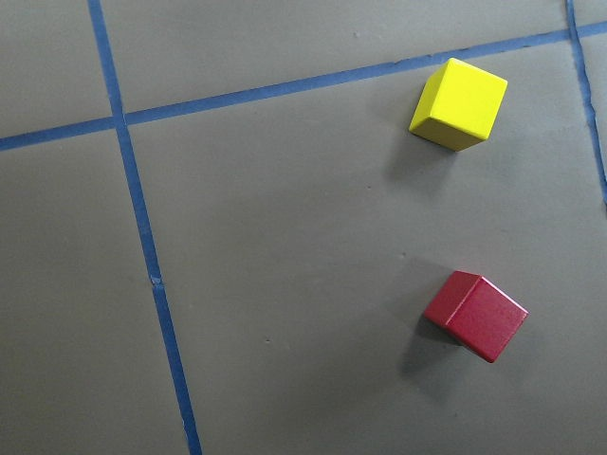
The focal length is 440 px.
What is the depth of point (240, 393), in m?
0.365
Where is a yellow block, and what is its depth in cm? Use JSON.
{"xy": [462, 95], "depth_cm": 33.2}
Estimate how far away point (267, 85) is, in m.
0.368
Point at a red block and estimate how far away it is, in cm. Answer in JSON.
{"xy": [469, 307], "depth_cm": 33.3}
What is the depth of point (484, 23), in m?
0.384
